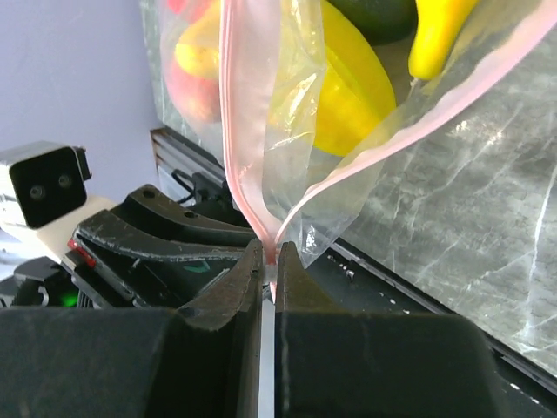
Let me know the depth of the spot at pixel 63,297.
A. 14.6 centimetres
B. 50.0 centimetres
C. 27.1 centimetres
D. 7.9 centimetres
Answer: C
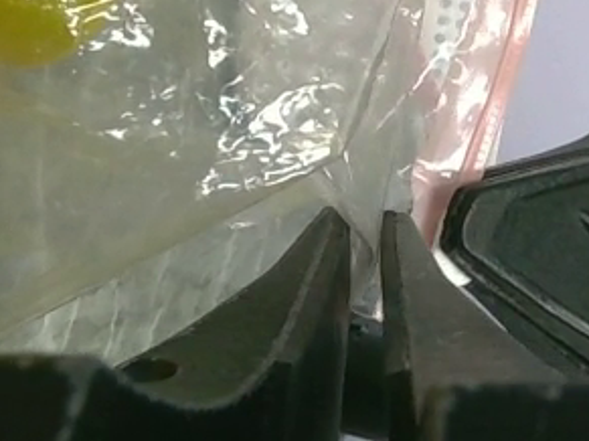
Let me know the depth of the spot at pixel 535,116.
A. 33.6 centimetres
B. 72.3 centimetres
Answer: B
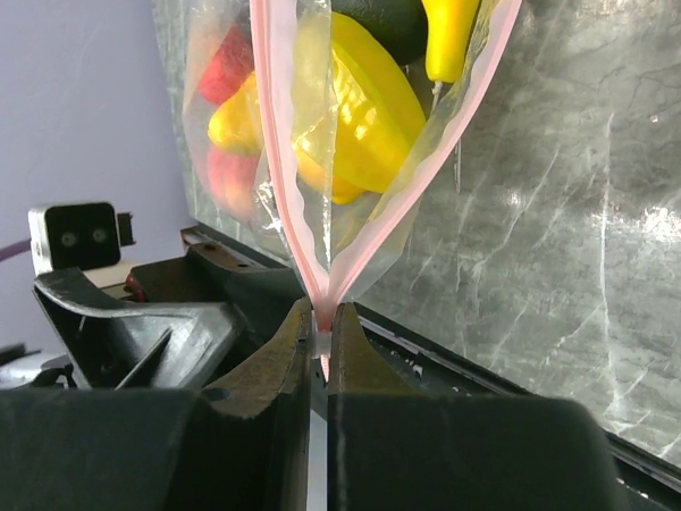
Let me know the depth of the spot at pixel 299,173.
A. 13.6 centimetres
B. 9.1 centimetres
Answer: A
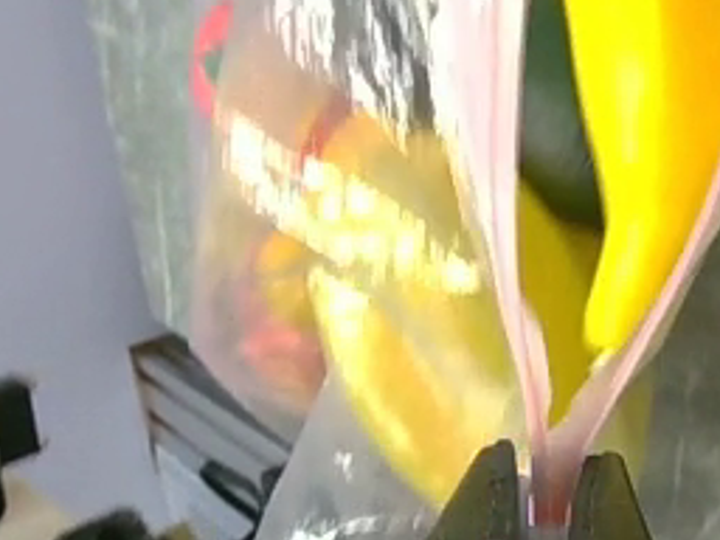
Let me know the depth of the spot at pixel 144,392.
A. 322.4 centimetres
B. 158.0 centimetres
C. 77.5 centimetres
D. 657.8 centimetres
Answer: C
